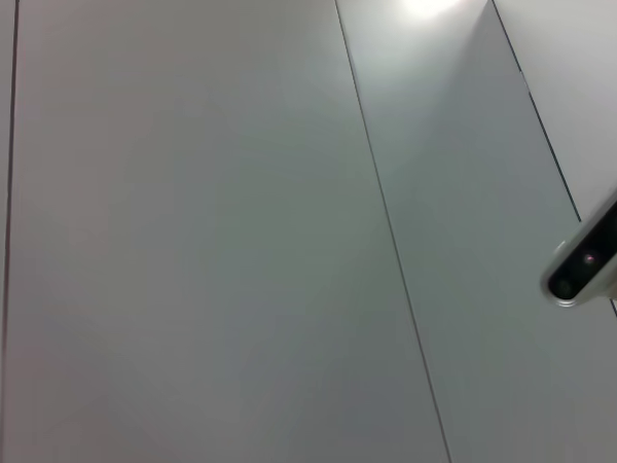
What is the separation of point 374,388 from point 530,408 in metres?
0.21

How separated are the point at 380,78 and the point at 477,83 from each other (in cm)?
19.8

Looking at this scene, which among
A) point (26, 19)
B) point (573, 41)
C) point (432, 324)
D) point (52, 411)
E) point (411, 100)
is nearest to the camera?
point (52, 411)

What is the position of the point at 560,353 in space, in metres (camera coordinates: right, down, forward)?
(0.294, 0.143, 0.742)

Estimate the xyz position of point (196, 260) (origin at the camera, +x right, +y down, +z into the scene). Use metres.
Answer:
(-0.093, 0.025, 0.523)

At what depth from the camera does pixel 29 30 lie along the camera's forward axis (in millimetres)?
533

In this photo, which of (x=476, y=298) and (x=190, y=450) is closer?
(x=190, y=450)

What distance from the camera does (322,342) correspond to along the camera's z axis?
21.95 inches

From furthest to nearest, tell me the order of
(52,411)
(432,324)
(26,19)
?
(432,324)
(26,19)
(52,411)

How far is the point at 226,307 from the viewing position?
519 mm

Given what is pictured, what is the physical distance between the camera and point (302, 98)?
2.233 ft

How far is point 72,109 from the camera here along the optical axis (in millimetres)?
522

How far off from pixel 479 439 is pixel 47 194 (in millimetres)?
451

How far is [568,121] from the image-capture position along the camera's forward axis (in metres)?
0.94

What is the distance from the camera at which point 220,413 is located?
18.77 inches

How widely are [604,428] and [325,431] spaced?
38.6 cm

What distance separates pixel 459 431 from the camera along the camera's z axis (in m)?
0.60

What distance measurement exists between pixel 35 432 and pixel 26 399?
2.2 centimetres

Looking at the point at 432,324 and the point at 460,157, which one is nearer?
the point at 432,324

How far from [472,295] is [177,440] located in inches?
14.96

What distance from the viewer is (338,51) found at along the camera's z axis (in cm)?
75.1

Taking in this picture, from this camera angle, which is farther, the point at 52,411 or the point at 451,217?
the point at 451,217

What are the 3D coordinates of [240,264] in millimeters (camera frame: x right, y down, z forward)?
(-60, 29, 544)
